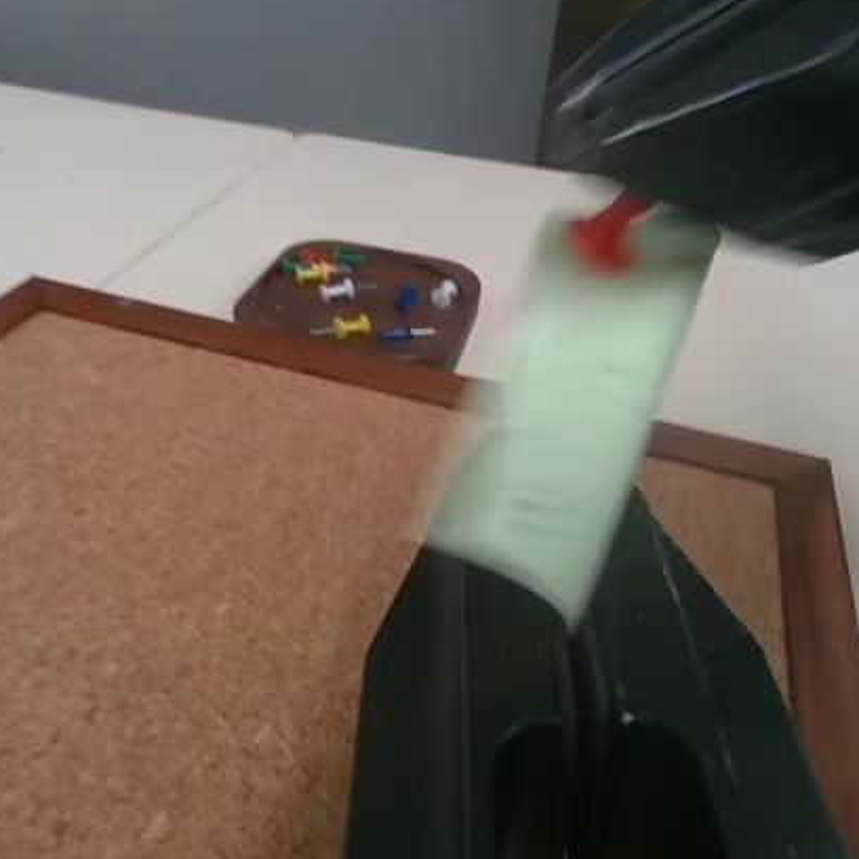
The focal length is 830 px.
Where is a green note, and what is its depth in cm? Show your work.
Location: (533, 504)
Endpoints: (504, 377), (649, 429)
Size in pixels = sqrt((649 - 504)**2 + (429 - 377)**2) = 154 px
True size ~ 1.4 cm
Distance = focal length * true size / size in pixels = 830 * 1.4 / 154 = 7.5 cm
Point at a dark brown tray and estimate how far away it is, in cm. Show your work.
Location: (276, 304)
Endpoints: (259, 277), (471, 320)
Size in pixels = sqrt((471 - 259)**2 + (320 - 277)**2) = 216 px
True size ~ 8.8 cm
Distance = focal length * true size / size in pixels = 830 * 8.8 / 216 = 33.8 cm
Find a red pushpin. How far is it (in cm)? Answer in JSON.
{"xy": [594, 236], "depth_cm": 7.8}
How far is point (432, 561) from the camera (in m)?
0.07
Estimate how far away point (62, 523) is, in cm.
21.0
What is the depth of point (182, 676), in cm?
17.6
